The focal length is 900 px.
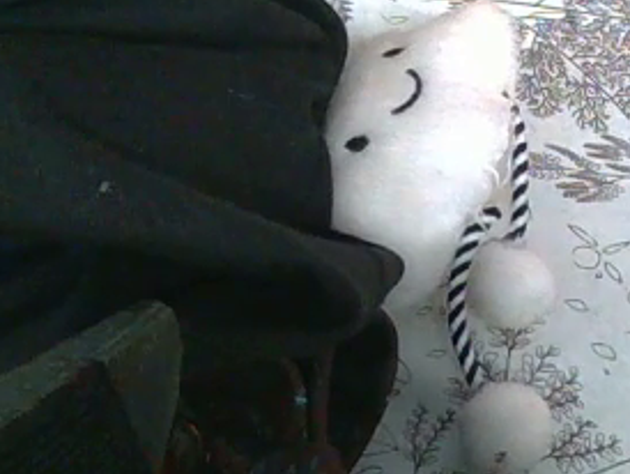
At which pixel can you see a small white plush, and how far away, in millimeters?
(415, 136), 238 millimeters

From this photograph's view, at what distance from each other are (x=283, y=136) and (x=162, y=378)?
0.083m

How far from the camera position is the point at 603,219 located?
0.920ft

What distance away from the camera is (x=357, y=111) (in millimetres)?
246

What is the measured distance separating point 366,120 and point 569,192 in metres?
0.083

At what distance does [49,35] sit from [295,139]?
0.058 metres

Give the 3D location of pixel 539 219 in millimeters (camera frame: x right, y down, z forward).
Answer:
(72, -6, 282)

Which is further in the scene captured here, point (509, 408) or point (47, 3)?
point (509, 408)

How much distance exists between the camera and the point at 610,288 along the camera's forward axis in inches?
10.53

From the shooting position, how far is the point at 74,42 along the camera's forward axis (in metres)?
0.203

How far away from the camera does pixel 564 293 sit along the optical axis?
268 mm

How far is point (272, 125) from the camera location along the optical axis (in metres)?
0.216

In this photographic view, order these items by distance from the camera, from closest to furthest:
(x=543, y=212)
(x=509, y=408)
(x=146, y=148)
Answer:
(x=146, y=148)
(x=509, y=408)
(x=543, y=212)

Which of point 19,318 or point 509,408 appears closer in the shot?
point 19,318

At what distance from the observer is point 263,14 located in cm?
22.3

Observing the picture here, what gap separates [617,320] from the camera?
0.261 meters

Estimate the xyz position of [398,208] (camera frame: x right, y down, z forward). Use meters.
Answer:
(0.022, -0.007, 0.231)

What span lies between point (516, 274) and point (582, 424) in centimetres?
4.6

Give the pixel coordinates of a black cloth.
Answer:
(24, 136)
